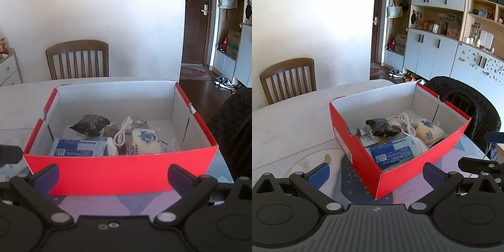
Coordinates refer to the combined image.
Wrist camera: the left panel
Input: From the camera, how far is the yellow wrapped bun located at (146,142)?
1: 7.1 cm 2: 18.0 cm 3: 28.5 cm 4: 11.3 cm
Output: 3
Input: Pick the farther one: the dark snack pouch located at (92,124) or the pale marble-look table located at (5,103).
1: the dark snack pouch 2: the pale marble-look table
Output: 2
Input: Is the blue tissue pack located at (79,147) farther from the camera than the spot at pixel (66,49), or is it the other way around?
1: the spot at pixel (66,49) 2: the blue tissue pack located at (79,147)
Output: 1
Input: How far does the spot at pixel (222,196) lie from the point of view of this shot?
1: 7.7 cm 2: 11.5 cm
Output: 1
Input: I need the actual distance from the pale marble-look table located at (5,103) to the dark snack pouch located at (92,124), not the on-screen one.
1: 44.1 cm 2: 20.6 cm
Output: 1
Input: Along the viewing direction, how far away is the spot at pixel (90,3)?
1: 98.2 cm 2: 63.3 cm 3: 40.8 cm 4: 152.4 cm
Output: 1
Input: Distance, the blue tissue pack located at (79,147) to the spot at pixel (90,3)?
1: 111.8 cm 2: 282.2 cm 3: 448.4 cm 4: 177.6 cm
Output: 1
